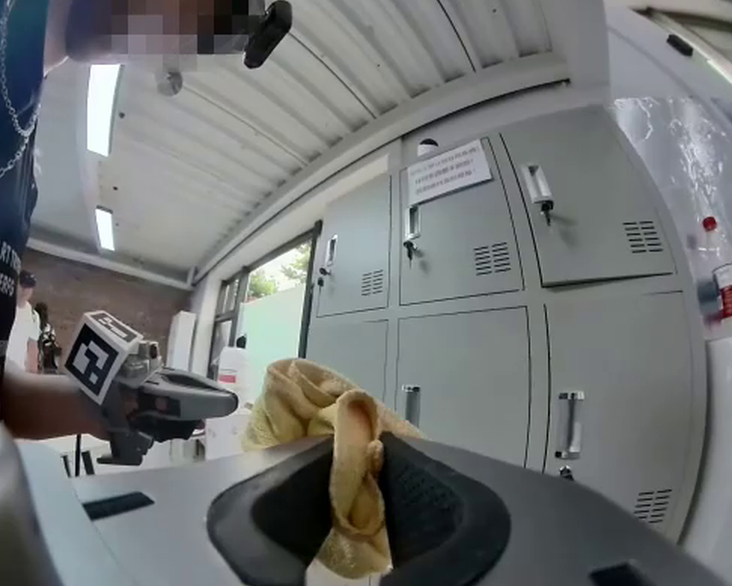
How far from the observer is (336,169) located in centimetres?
172.4

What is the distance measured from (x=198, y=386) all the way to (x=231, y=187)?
8.492 ft

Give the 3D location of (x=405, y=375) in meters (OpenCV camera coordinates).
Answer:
(0.086, 0.175, 0.458)

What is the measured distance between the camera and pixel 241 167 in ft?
6.269

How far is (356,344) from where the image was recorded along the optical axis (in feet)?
1.852

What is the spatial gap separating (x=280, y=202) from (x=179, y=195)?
134.1 centimetres

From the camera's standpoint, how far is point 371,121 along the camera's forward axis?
1510 millimetres

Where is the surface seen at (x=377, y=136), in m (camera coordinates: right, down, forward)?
(0.079, -1.079, 1.430)

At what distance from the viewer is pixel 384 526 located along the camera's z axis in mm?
71

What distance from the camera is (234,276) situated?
3646 millimetres

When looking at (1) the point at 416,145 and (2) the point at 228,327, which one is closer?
(1) the point at 416,145

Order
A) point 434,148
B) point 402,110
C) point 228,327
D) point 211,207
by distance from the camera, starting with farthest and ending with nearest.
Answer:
point 228,327, point 211,207, point 402,110, point 434,148

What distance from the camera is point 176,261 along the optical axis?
374.8 cm

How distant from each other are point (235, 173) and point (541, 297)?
2.570 metres

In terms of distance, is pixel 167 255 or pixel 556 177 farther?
pixel 167 255

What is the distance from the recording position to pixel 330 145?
68.58 inches

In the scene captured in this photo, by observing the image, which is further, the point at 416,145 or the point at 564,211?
the point at 416,145

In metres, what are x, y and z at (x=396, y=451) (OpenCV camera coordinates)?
(0.013, 0.066, 0.081)

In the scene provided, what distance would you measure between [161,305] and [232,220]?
283.9cm

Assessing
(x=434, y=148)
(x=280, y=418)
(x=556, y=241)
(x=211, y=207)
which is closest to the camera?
(x=280, y=418)

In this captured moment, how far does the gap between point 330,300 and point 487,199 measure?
49.0cm

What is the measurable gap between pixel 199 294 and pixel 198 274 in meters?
0.509

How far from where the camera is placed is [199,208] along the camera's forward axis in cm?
241.0
